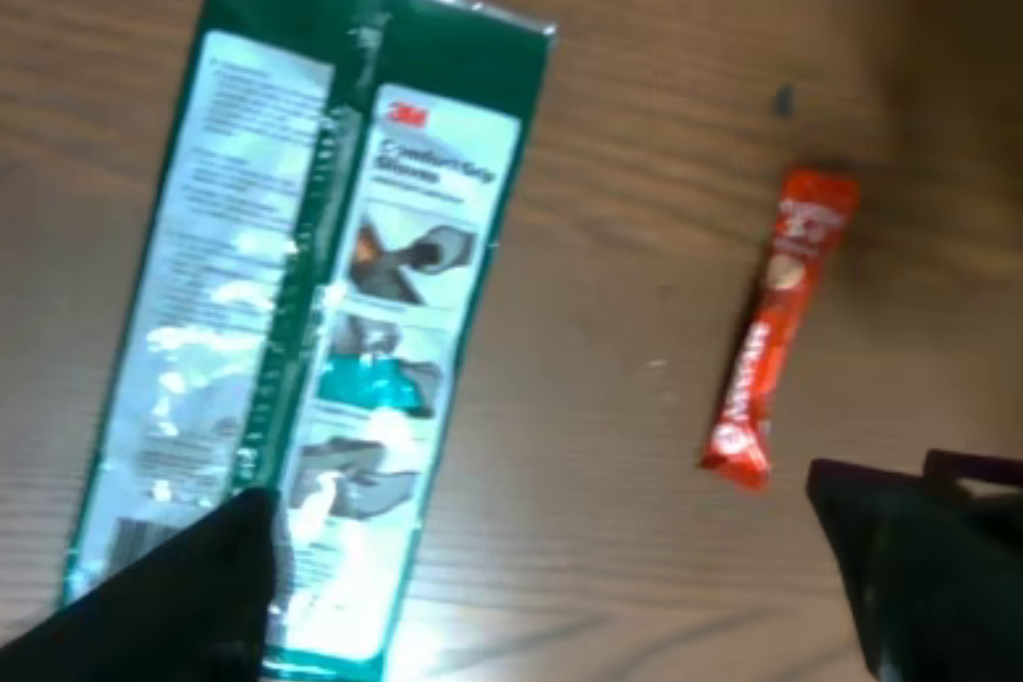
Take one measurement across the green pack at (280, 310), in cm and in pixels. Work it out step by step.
Actual span ≈ 13.2 cm
Edges: (141, 275), (461, 357)
Span in the image = √((461 − 141)² + (357 − 275)²) = 330 px
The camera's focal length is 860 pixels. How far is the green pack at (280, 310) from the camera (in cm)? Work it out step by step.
Distance = focal length × actual span ÷ span in the image = 860 × 13.2 ÷ 330 = 34.4 cm
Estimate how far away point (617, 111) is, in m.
0.386
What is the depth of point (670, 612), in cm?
42.3
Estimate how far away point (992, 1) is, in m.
0.431
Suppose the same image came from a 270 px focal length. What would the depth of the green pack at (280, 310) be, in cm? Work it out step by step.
Distance = focal length × actual span ÷ span in the image = 270 × 13.2 ÷ 330 = 10.8 cm
